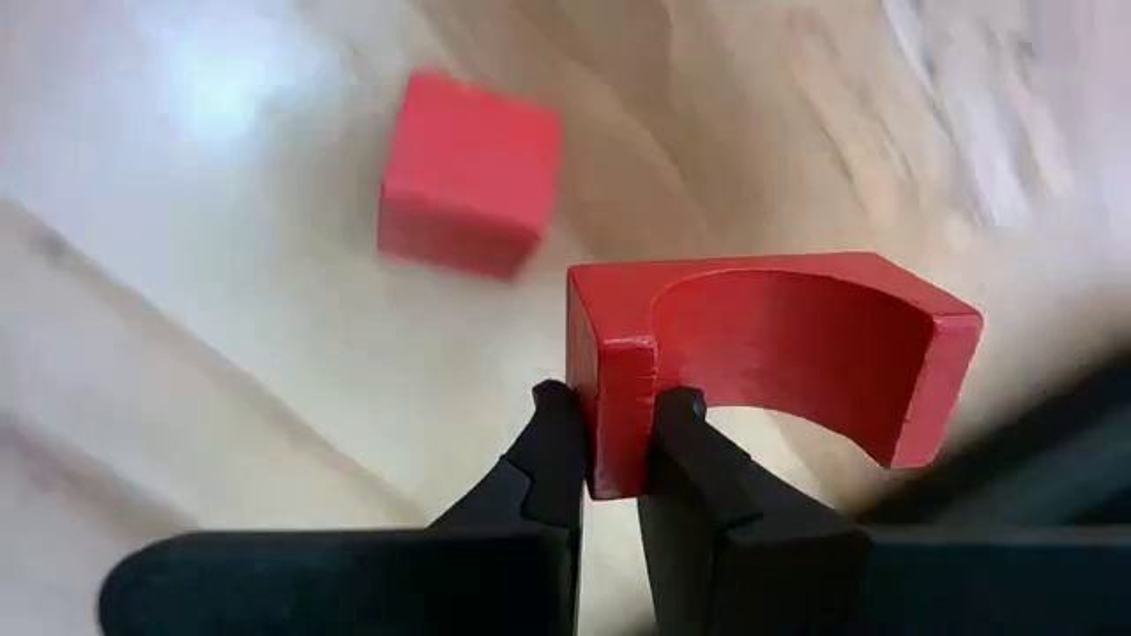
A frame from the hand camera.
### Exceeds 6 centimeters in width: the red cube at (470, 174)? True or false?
False

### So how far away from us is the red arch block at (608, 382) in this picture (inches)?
About 3.2 inches

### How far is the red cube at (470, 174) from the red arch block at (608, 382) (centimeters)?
About 4.9 centimeters

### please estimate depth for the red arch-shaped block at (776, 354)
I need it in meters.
About 0.110 meters

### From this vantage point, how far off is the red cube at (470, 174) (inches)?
About 4.2 inches

